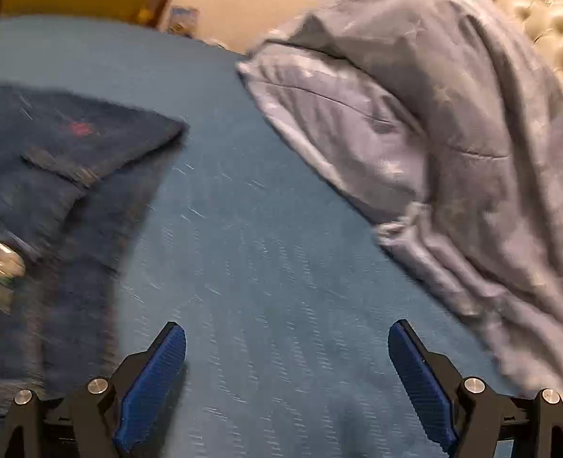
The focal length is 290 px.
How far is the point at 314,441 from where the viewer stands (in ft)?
0.421

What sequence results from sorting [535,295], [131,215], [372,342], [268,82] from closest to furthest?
1. [131,215]
2. [372,342]
3. [535,295]
4. [268,82]

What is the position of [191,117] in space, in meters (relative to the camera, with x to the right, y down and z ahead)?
(-0.128, -0.160, 0.382)

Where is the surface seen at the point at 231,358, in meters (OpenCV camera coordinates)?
(-0.028, 0.071, 0.149)

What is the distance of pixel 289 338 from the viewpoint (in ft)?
0.588

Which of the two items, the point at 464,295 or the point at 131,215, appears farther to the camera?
the point at 464,295

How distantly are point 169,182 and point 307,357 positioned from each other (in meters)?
0.184

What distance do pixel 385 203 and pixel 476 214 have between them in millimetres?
111

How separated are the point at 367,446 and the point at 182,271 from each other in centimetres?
16.2

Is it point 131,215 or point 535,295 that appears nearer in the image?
point 131,215

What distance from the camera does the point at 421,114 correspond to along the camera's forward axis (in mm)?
300

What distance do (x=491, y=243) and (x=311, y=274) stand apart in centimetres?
21.1

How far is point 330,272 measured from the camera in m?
0.254

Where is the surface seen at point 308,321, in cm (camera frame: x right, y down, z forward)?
(1.9, 6.5, 19.8)

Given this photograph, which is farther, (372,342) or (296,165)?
(296,165)

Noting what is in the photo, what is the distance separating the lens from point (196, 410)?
0.385ft

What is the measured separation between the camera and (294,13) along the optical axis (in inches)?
65.89

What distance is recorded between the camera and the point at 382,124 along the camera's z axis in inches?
13.71

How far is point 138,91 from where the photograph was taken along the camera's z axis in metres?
0.378

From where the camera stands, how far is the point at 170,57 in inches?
26.04

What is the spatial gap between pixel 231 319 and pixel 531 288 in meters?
0.336

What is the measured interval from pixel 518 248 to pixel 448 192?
0.113 m

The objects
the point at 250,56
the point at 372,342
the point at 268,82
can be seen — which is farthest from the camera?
the point at 250,56
